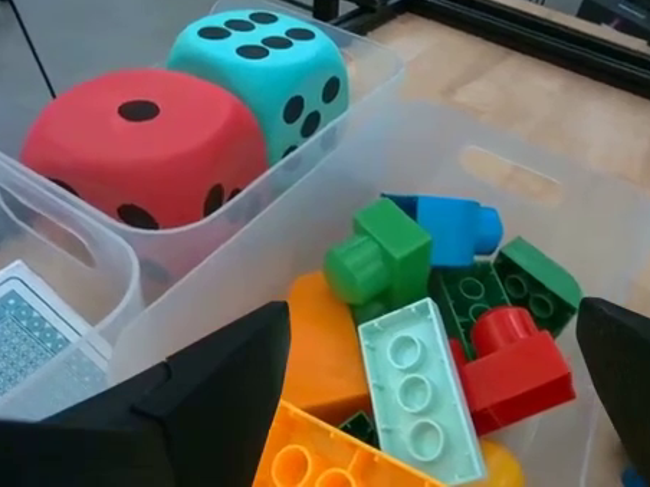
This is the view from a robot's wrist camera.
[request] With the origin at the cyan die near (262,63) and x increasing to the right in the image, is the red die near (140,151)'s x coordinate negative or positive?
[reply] negative
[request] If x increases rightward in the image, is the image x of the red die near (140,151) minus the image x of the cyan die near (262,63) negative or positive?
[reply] negative
